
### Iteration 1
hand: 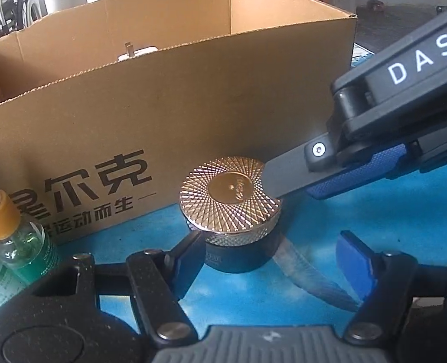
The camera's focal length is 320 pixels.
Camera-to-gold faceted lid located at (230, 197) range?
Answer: It's roughly 17.1 centimeters from the lens.
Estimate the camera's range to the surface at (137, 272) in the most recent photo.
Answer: It's 9.2 centimeters away.
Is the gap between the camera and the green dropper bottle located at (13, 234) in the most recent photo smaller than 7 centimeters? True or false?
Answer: false

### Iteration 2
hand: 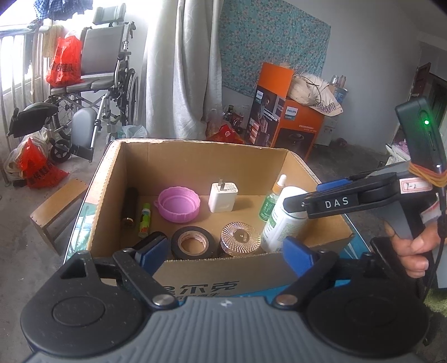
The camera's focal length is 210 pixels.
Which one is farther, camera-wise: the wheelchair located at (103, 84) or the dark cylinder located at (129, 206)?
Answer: The wheelchair is deeper.
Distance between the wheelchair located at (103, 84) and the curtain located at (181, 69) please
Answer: Looks like 48.4 centimeters.
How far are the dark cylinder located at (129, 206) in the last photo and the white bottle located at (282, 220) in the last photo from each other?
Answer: 24.9 centimeters
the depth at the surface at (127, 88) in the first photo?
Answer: 16.4 centimeters, roughly.
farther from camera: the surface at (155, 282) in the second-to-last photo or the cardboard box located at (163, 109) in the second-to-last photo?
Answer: Looks like the cardboard box located at (163, 109) in the second-to-last photo.
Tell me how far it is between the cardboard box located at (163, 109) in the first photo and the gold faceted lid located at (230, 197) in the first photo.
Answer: It comes to 6.4 centimeters.
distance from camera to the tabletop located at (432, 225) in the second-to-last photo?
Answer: The tabletop located at (432, 225) in the second-to-last photo sits about 19.7 centimeters away.
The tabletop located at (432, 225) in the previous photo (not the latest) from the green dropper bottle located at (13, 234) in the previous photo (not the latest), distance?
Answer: 26.4 centimeters
